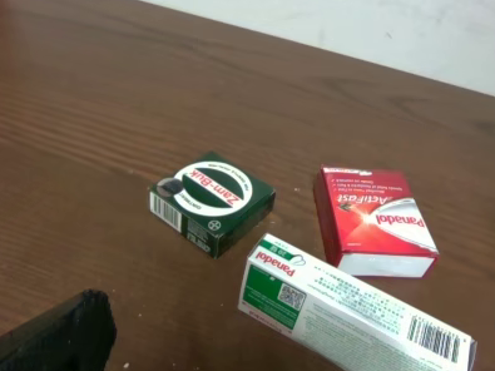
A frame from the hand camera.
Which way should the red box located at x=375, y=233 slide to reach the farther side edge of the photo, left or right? left
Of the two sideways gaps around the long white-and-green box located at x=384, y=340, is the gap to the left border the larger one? yes
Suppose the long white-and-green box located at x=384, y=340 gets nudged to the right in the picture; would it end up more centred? no
